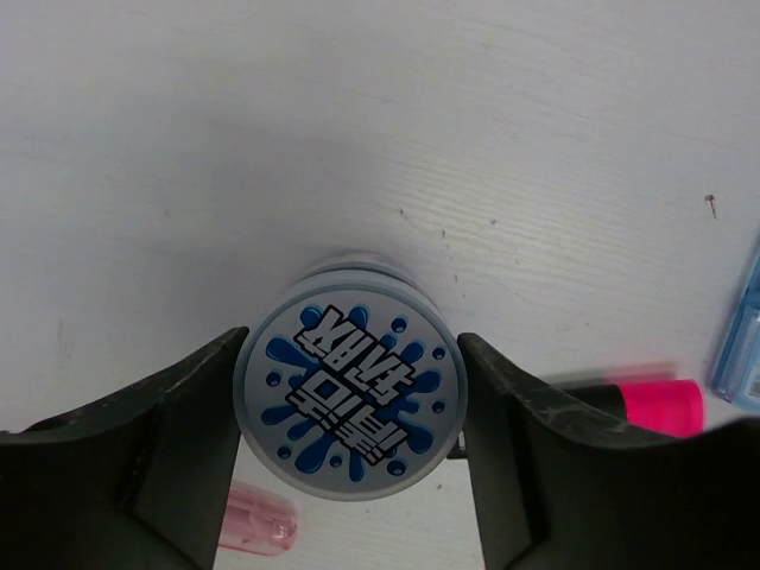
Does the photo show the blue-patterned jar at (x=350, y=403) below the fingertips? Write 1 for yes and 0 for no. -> 1
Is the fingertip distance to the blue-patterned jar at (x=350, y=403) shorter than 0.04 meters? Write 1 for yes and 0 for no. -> 1
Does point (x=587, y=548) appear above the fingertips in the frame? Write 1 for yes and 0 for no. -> 0
